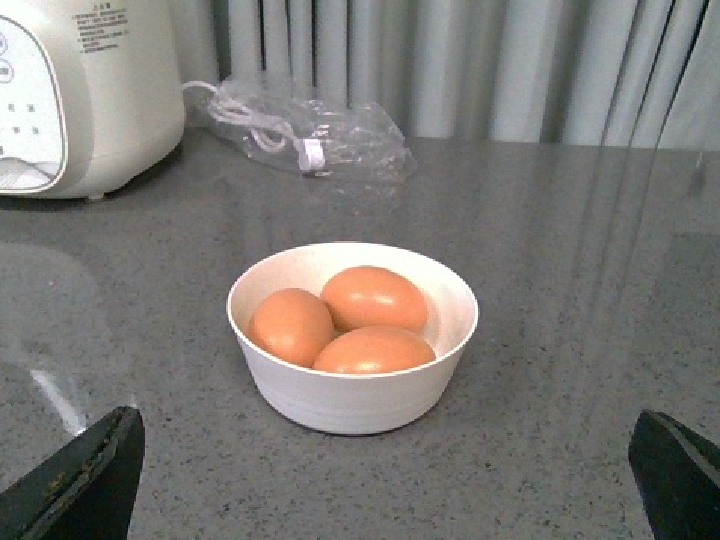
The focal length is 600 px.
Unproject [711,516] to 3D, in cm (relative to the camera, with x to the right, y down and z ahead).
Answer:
(4.7, 3.3, 8.2)

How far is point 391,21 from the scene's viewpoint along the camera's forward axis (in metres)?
0.65

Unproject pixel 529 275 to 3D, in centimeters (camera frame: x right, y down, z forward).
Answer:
(11.4, 0.4, 41.3)

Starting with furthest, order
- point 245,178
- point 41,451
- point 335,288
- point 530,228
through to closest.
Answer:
point 245,178 > point 530,228 > point 335,288 > point 41,451

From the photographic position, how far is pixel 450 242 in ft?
1.50

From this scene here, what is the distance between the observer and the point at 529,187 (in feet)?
1.86

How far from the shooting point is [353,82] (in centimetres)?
67.8

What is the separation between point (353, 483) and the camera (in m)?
0.24

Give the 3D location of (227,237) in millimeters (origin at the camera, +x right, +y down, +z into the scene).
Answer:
(-100, -24, 450)

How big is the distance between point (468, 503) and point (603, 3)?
57.1 cm

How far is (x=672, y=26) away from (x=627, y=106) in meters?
0.09

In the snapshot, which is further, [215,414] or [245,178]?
[245,178]

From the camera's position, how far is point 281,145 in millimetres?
612

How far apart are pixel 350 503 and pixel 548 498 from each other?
8.0cm

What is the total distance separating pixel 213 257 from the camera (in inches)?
16.57

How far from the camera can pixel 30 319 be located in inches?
13.48

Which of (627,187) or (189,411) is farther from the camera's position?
(627,187)

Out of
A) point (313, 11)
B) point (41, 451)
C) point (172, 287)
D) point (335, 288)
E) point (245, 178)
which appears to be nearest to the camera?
point (41, 451)

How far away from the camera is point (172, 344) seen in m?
0.33

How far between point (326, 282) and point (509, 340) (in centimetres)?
10.9

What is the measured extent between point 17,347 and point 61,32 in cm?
22.8

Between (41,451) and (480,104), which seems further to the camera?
(480,104)
